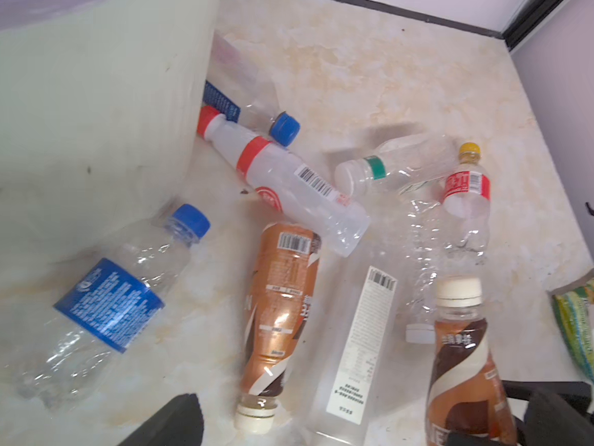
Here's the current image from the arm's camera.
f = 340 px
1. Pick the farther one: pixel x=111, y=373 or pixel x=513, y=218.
pixel x=513, y=218
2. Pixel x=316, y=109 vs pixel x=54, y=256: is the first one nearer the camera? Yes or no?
no
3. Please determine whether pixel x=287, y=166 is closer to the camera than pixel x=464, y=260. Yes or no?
yes
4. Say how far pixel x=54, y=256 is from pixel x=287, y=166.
19.5 cm
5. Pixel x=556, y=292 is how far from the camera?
46.6 cm
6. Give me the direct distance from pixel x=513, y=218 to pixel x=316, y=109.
34.3 cm
